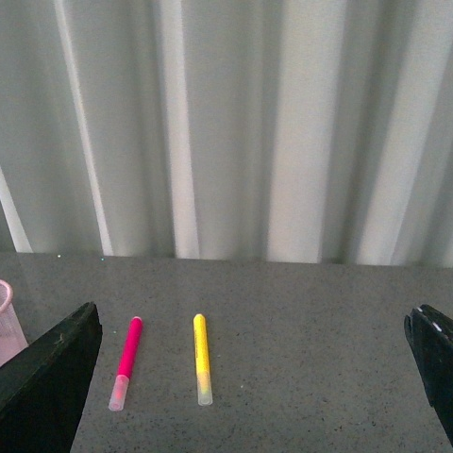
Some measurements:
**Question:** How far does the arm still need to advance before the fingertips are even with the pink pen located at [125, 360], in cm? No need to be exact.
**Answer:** 23 cm

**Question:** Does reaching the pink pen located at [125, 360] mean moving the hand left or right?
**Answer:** left

